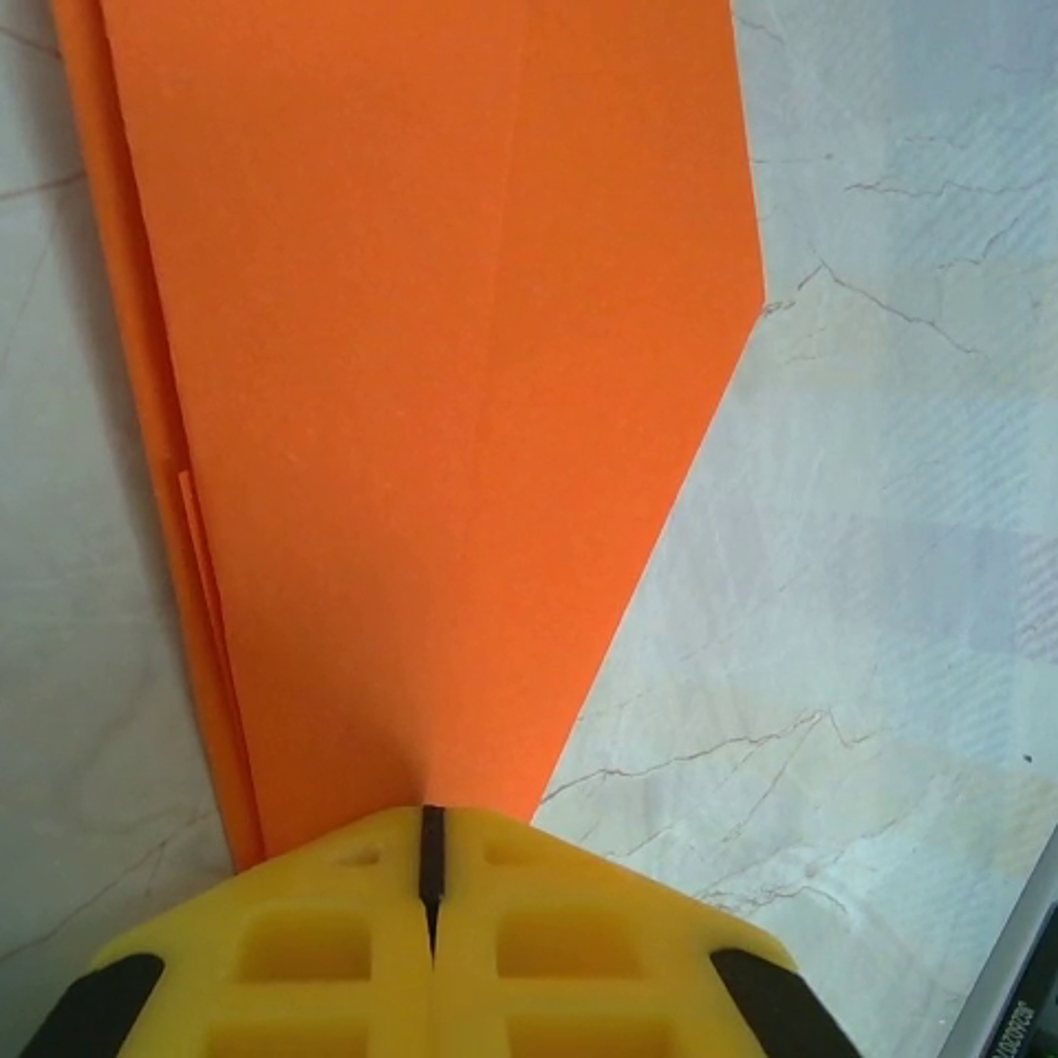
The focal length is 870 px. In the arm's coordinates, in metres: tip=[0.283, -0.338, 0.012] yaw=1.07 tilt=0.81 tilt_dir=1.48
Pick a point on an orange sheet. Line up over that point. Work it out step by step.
Orange sheet: pixel (433, 252)
Spot straight below the gripper: (410, 848)
Offset right in the image ≈ 0.001 m
Offset up in the image ≈ 0.063 m
Image right, in the arm's axes = (cos(yaw), sin(yaw)) = (cos(1.07), sin(1.07)) = (0.480, 0.877)
Image up, in the arm's axes = (-sin(yaw), cos(yaw)) = (-0.877, 0.480)
Move = offset right × image right + offset up × image up = 0.001 × (0.480, 0.877) + 0.063 × (-0.877, 0.480) = (-0.055, 0.031) m
Goal = tip + move = (0.283, -0.338) + (-0.055, 0.031) = (0.228, -0.307) m
Distance to move = √((-0.055)² + 0.031²) = 0.063 m
Lined up before the move (within 0.02 m)? 0.063 ≥ 0.02, so no
